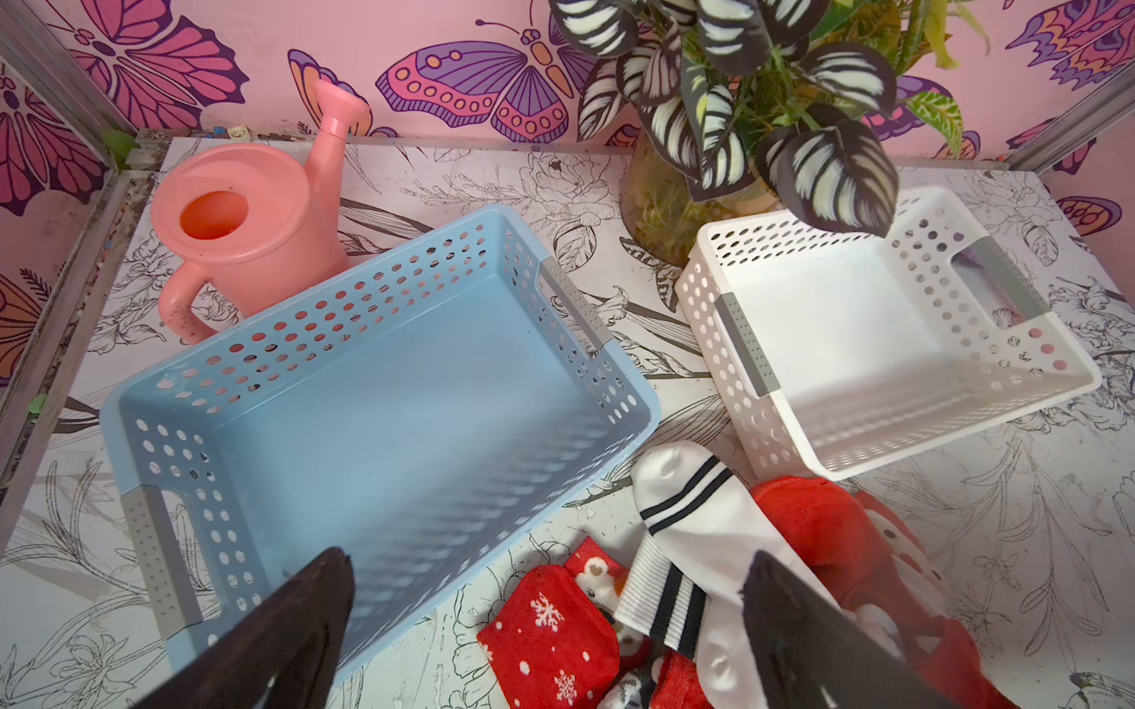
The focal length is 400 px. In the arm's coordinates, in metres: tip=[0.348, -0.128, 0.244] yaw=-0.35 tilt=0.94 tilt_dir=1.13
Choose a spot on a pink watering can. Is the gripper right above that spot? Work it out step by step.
Pink watering can: pixel (246, 210)
Spot straight below the gripper: (510, 566)
Error right in the image ≈ -0.191 m
Error up in the image ≈ 0.204 m
Image right, in the arm's axes = (cos(yaw), sin(yaw)) = (cos(-0.35), sin(-0.35)) = (0.939, -0.343)
Image up, in the arm's axes = (-sin(yaw), cos(yaw)) = (0.343, 0.939)
Move = error right × image right + error up × image up = -0.191 × (0.939, -0.343) + 0.204 × (0.343, 0.939) = (-0.109, 0.257) m
New position = tip + move = (0.348, -0.128) + (-0.109, 0.257) = (0.239, 0.129) m
Distance to move = √((-0.109)² + 0.257²) = 0.279 m
Lined up (within 0.02 m)? 0.279 ≥ 0.02, so no
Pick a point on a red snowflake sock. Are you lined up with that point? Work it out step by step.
Red snowflake sock: pixel (550, 643)
Spot straight below the gripper: (510, 566)
Error right in the image ≈ 0.026 m
Error up in the image ≈ -0.043 m
Image right, in the arm's axes = (cos(yaw), sin(yaw)) = (cos(-0.35), sin(-0.35)) = (0.939, -0.343)
Image up, in the arm's axes = (-sin(yaw), cos(yaw)) = (0.343, 0.939)
Move = error right × image right + error up × image up = 0.026 × (0.939, -0.343) + (-0.043) × (0.343, 0.939) = (0.010, -0.049) m
New position = tip + move = (0.348, -0.128) + (0.010, -0.049) = (0.358, -0.177) m
Distance to move = √(0.010² + (-0.049)²) = 0.050 m
Lined up (within 0.02 m)? 0.050 ≥ 0.02, so no
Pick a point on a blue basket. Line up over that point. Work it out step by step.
Blue basket: pixel (399, 415)
Spot straight below the gripper: (510, 566)
Error right in the image ≈ -0.098 m
Error up in the image ≈ 0.107 m
Image right, in the arm's axes = (cos(yaw), sin(yaw)) = (cos(-0.35), sin(-0.35)) = (0.939, -0.343)
Image up, in the arm's axes = (-sin(yaw), cos(yaw)) = (0.343, 0.939)
Move = error right × image right + error up × image up = -0.098 × (0.939, -0.343) + 0.107 × (0.343, 0.939) = (-0.055, 0.134) m
New position = tip + move = (0.348, -0.128) + (-0.055, 0.134) = (0.293, 0.006) m
Distance to move = √((-0.055)² + 0.134²) = 0.145 m
Lined up before moving (within 0.02 m)? 0.145 ≥ 0.02, so no
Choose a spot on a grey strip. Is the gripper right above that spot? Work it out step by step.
Grey strip: pixel (730, 318)
Spot straight below the gripper: (510, 566)
Error right in the image ≈ 0.162 m
Error up in the image ≈ 0.162 m
Image right, in the arm's axes = (cos(yaw), sin(yaw)) = (cos(-0.35), sin(-0.35)) = (0.939, -0.343)
Image up, in the arm's axes = (-sin(yaw), cos(yaw)) = (0.343, 0.939)
Move = error right × image right + error up × image up = 0.162 × (0.939, -0.343) + 0.162 × (0.343, 0.939) = (0.208, 0.097) m
New position = tip + move = (0.348, -0.128) + (0.208, 0.097) = (0.556, -0.031) m
Distance to move = √(0.208² + 0.097²) = 0.230 m
Lined up (within 0.02 m)? 0.230 ≥ 0.02, so no
